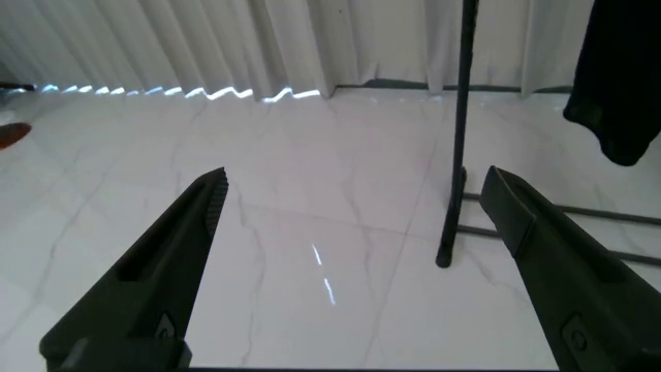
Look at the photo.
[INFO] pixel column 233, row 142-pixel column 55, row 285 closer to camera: pixel column 55, row 285
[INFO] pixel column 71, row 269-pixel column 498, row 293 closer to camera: pixel column 498, row 293
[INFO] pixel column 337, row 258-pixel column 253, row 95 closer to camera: pixel column 337, row 258
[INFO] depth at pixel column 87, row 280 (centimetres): 110.0
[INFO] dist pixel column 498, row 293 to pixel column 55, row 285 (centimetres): 135.4
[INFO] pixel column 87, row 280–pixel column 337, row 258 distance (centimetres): 83.6
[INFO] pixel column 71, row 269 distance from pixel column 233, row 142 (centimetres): 80.1
